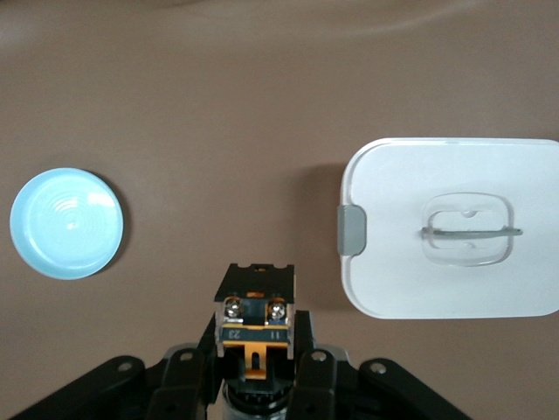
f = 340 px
the light blue plate at (66, 223) width estimate: 186 mm
